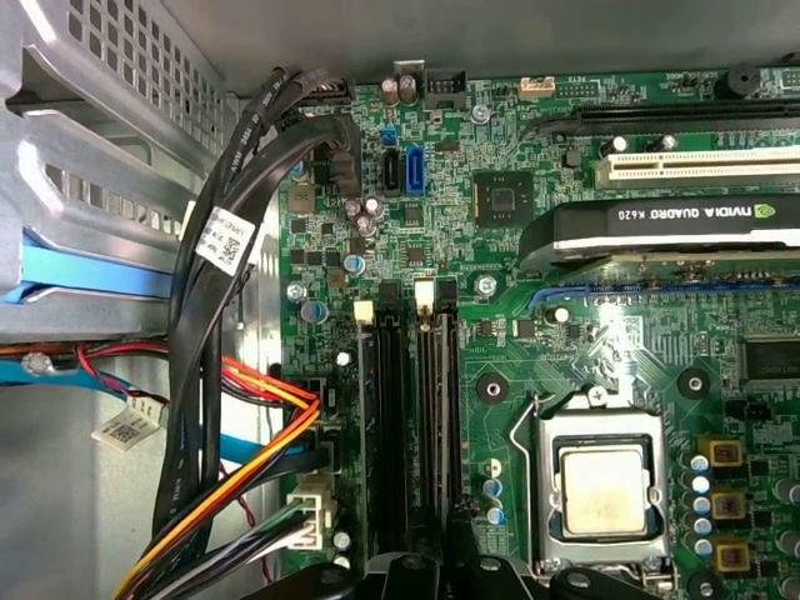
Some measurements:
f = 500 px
how far apart the motherboard near (543,328) and the CPU socket near (601,469)
Measure in cm. 5.5
Determine the physical width of the CPU socket. Measure in cm. 4.7
